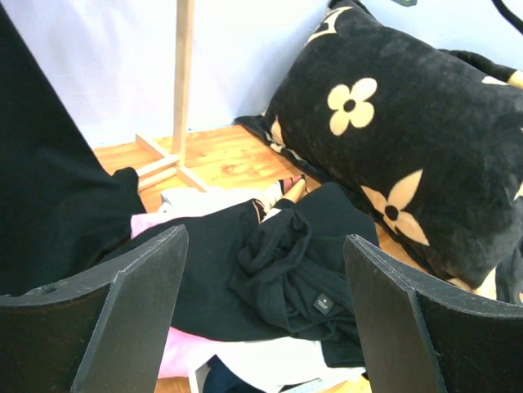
Query: Left or right: where is the black cloth @ [66, 212] relative to the jaws?
Result: Left
Query: Give the along-axis distance from the fingertip plane to the black cloth @ [66, 212]. Give it in centimeters.
Result: 19.0 cm
